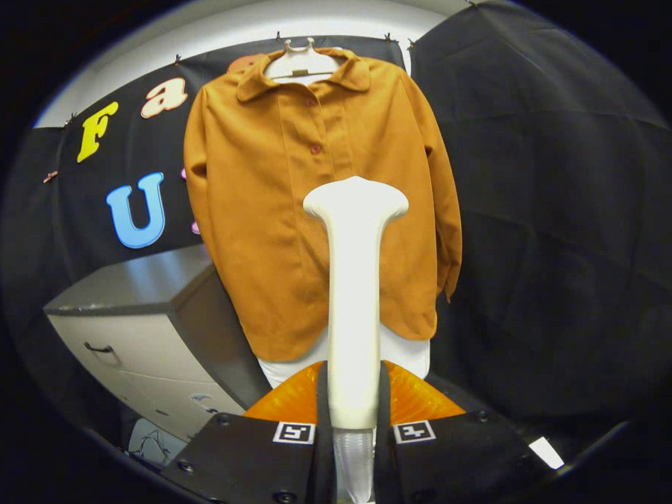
### Which object has the greater depth, the white garment steamer at pixel (353, 293) or the orange-brown shirt at pixel (291, 204)?
The orange-brown shirt.

### Which sits in front relative to the camera, the spot at pixel (305, 225) or the black booth wall at pixel (543, 204)?
The spot at pixel (305, 225).

### Of the spot at pixel (540, 339) and the spot at pixel (426, 191), which lies nearer to the camera?
The spot at pixel (426, 191).

### Can you tell how far the spot at pixel (304, 256) is from the camera? Round it.
Around 38 cm.

